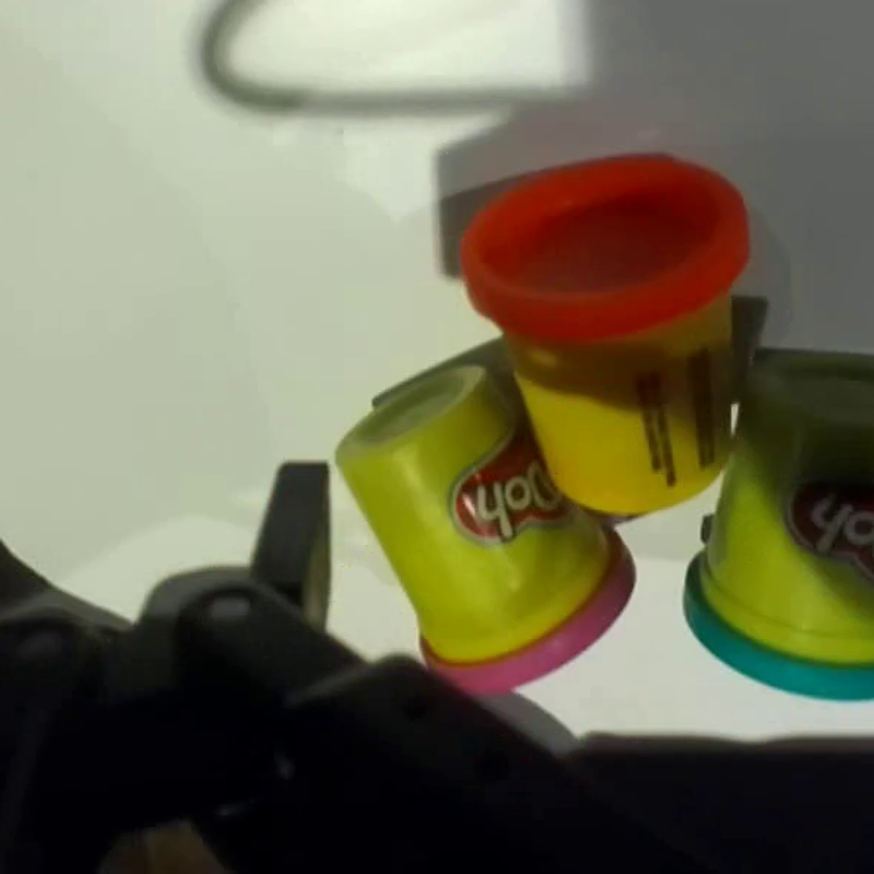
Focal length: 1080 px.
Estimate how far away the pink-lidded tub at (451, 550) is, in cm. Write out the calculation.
Real size ≈ 6.9 cm
Edge pixels: (386, 392), (565, 659)
Size in the image = √((565 - 386)² + (659 - 392)²) = 321 px
Distance from the camera = focal length · real size / size in the image = 1080 · 6.9 / 321 = 23.2 cm
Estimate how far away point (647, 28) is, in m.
0.200
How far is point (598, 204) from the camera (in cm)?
20.6
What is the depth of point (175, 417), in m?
0.261
